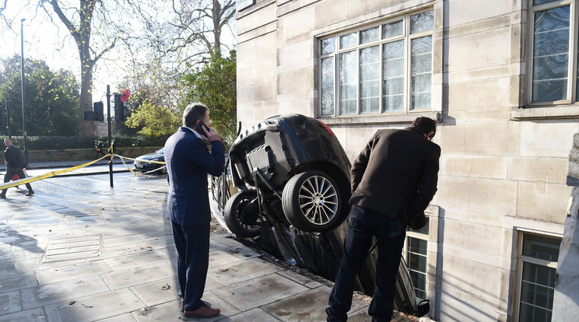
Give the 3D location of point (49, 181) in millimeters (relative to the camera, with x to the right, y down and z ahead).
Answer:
(-10044, 863, 17031)

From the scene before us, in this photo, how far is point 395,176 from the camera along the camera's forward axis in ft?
11.0

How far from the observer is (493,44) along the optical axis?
19.9ft

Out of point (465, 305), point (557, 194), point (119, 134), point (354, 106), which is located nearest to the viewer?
point (557, 194)

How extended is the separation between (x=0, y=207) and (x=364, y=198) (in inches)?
424

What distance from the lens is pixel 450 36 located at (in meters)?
6.59

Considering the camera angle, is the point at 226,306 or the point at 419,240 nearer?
the point at 226,306

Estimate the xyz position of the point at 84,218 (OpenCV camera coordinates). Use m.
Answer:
(-4.45, 1.24, 8.84)

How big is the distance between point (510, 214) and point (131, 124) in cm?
3405

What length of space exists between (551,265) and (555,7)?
3.60 meters

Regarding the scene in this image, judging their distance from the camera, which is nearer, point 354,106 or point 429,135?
point 429,135

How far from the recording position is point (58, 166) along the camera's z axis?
25.0m

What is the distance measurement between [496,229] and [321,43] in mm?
5291

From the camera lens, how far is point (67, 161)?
28938 mm

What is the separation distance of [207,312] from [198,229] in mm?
782

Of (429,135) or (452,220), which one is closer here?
(429,135)

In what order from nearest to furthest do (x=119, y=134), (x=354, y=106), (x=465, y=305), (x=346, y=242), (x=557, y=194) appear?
(x=346, y=242) < (x=557, y=194) < (x=465, y=305) < (x=354, y=106) < (x=119, y=134)

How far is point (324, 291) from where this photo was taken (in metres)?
4.52

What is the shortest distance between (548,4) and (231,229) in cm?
545

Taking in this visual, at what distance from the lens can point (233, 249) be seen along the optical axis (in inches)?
247

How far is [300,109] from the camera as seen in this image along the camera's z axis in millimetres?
9406

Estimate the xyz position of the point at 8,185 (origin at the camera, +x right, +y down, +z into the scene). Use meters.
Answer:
(-5.95, 0.52, 8.63)

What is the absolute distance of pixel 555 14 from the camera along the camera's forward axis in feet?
18.4
